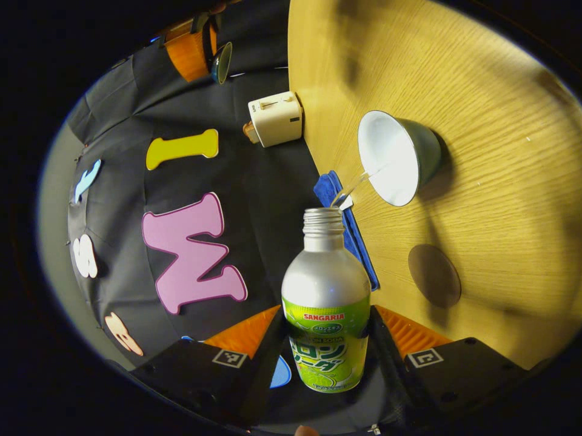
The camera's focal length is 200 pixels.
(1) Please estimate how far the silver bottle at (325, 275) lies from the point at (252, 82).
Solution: 104.6 centimetres.
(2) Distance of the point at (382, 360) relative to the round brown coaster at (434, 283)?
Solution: 18.3 centimetres.
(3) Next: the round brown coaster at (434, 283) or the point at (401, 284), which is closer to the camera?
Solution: The round brown coaster at (434, 283).
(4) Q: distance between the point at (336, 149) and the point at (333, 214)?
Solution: 33.8 centimetres.
